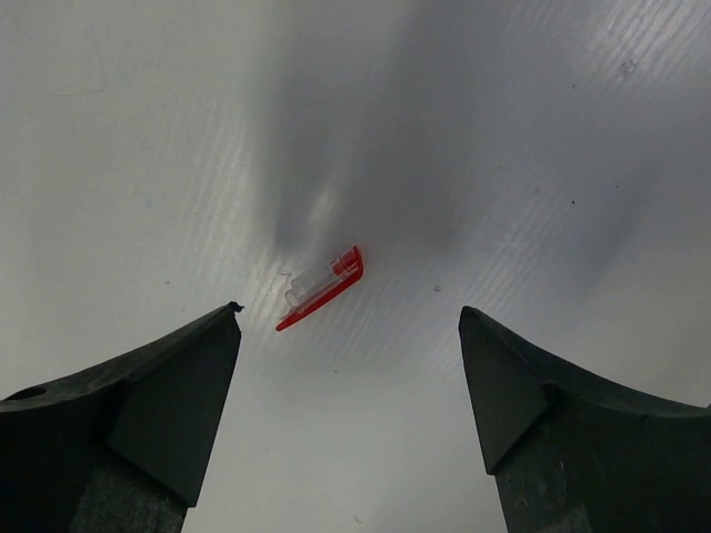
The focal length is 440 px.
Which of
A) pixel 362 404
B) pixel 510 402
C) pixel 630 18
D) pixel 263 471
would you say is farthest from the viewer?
pixel 263 471

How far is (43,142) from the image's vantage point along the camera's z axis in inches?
6.46

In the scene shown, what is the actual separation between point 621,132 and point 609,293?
6.3cm

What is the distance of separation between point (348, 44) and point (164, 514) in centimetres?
14.3

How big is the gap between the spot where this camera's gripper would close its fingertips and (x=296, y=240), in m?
0.04

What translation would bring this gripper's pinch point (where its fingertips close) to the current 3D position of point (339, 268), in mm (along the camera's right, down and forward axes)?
(-4, -17, 26)

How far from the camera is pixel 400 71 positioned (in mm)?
146

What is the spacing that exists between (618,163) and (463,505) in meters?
0.18

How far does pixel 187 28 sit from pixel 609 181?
0.513 feet

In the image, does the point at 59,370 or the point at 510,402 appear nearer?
the point at 510,402

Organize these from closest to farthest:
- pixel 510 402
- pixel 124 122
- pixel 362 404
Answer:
pixel 510 402 → pixel 124 122 → pixel 362 404

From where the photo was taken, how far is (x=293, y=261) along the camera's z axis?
0.577 ft

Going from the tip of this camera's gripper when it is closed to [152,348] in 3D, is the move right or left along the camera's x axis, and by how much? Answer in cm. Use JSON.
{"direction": "left", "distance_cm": 4.6}

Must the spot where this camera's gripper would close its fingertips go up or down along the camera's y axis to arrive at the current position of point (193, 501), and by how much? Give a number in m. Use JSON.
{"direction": "down", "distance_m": 0.043}

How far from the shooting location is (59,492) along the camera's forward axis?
0.07 metres

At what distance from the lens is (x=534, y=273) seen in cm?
17.1

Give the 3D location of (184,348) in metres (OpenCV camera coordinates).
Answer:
(-0.044, 0.021, 0.106)

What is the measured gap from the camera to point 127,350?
7.83 inches

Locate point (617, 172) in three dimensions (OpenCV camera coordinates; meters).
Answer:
(0.090, -0.032, 0.154)

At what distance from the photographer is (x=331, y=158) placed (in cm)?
15.9

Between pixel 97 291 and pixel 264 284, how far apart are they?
75 mm

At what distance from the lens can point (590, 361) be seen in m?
0.18

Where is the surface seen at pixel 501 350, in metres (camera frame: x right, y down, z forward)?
(0.033, 0.021, 0.106)

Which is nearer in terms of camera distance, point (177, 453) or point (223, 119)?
point (177, 453)

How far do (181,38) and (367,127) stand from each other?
0.07 metres

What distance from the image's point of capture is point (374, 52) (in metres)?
0.14

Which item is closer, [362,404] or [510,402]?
[510,402]
